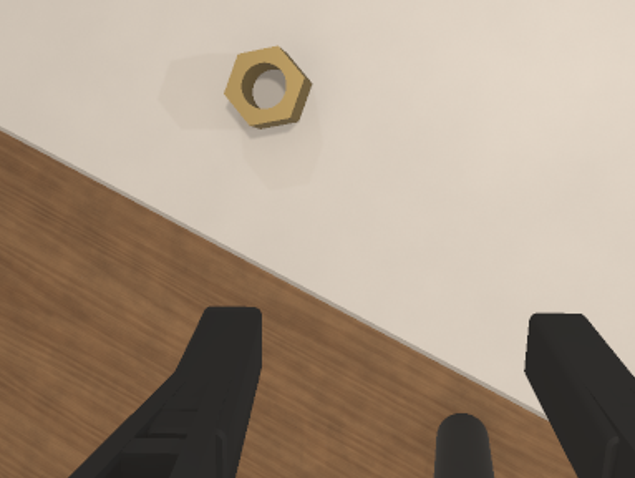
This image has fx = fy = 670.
<question>How far apart are the surface at column 15, row 329 and the surface at column 438, row 304 in real space, point to point?</question>
<answer>1.281m</answer>
<question>From this vantage point, how far off is the surface at column 438, row 304?</question>
<answer>0.238m</answer>
<question>How much distance lies between the surface at column 445, row 102 and the surface at column 78, row 178, point to point?</question>
<answer>1.179m</answer>
<question>I want the one farther from the camera, the nut at column 252, row 72 or the surface at column 15, row 329.</question>
<answer>The surface at column 15, row 329</answer>
<question>Depth difference? the surface at column 78, row 178 vs. the surface at column 445, row 102.</question>
<answer>1.066m</answer>
<question>Estimate the distance between the camera and the surface at column 602, row 58.</question>
<answer>0.221m</answer>
<question>Which would the camera see as farther away: the surface at column 22, row 87 or the surface at column 514, row 58?</question>
<answer>The surface at column 22, row 87</answer>
